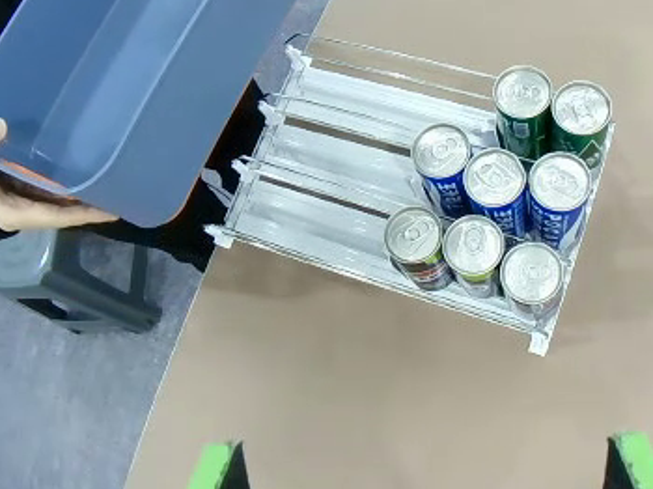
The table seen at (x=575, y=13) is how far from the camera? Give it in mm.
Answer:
about 701 millimetres
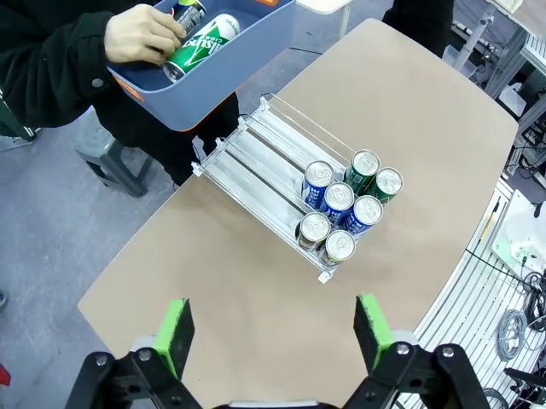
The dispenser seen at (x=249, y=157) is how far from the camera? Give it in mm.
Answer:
about 686 millimetres
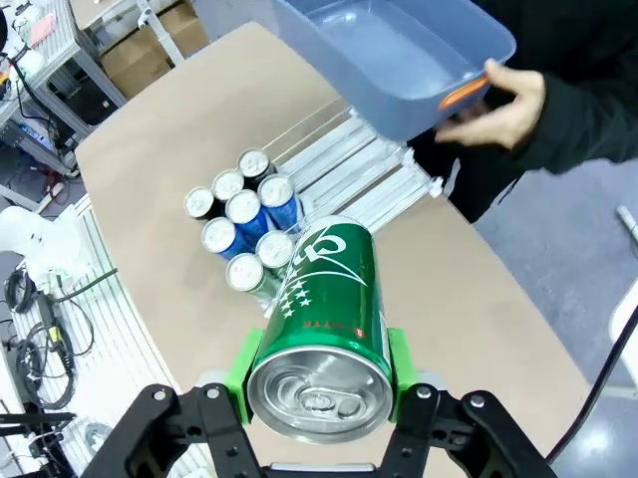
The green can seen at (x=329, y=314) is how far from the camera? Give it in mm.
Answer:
about 113 millimetres
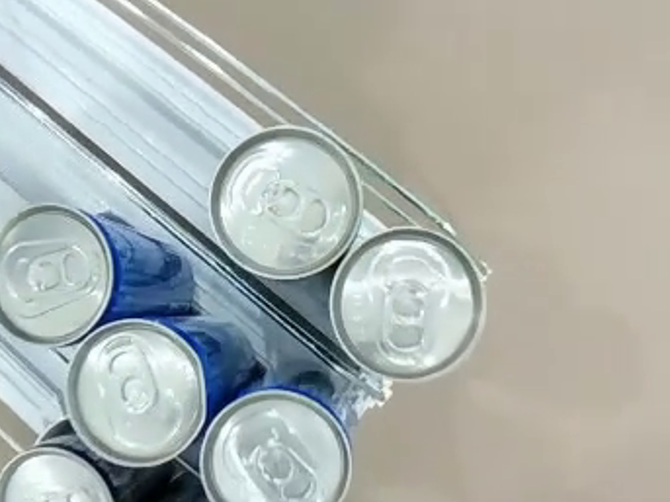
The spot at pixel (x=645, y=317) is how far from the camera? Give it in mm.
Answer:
about 372 millimetres
